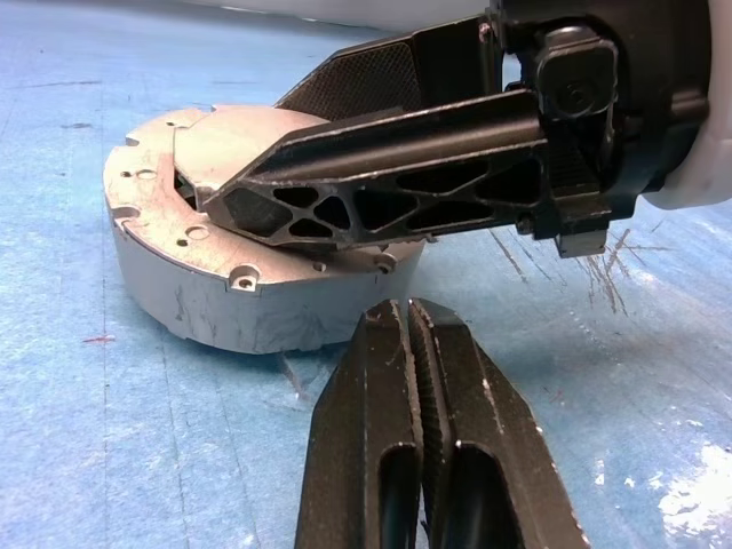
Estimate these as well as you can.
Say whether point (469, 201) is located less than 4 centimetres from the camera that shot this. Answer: no
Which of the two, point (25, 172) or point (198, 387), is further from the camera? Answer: point (25, 172)
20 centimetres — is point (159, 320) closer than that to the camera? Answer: yes
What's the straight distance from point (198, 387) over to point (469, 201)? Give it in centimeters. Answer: 8.3 centimetres
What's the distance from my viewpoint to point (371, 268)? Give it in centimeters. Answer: 11.6 centimetres
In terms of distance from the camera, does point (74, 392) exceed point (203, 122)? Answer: no
